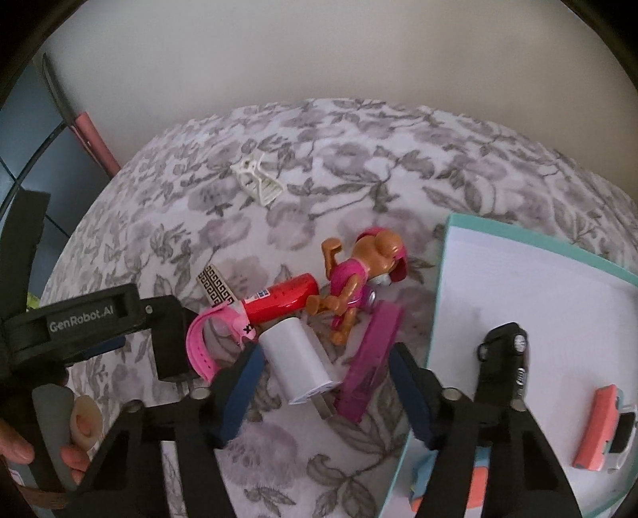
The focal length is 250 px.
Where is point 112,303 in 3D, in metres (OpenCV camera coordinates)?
(-0.097, 0.010, 0.081)

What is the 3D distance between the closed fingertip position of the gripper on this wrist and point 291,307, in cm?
4.0

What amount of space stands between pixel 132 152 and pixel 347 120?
1.087 meters

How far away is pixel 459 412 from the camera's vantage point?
0.204 feet

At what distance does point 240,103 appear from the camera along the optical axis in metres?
0.447

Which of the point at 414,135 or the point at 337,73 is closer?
the point at 414,135

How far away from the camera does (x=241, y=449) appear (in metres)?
0.134

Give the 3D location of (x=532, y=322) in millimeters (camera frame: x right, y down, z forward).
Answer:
(154, 30, 130)

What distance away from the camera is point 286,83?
0.377 m

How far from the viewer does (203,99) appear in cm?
45.8

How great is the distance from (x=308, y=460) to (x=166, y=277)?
21.8cm

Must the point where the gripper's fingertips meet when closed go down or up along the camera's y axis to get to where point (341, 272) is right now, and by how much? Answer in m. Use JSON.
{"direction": "up", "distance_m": 0.042}

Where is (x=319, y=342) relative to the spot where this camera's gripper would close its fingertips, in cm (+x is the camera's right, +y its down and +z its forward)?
(-0.3, 0.4, 2.8)

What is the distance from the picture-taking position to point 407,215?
0.644 ft

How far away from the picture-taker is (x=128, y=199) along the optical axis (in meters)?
0.354

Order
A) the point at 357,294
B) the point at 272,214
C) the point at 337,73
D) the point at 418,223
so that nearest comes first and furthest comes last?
the point at 357,294 < the point at 418,223 < the point at 272,214 < the point at 337,73

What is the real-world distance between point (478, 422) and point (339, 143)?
0.998 ft

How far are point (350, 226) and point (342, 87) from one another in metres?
0.351

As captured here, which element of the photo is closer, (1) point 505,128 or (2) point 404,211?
(2) point 404,211

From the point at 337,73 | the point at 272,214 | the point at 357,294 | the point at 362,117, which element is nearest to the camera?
the point at 357,294

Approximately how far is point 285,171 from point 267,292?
16.7 centimetres

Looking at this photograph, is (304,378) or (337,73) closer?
(304,378)

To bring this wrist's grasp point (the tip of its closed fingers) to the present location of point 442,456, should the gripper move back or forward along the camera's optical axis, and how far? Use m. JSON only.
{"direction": "back", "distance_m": 0.082}

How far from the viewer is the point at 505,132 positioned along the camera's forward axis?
24.0cm

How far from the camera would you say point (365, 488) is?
110 millimetres

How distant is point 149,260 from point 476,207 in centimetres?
35.6

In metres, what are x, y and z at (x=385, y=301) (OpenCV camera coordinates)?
(0.041, 0.013, 0.158)
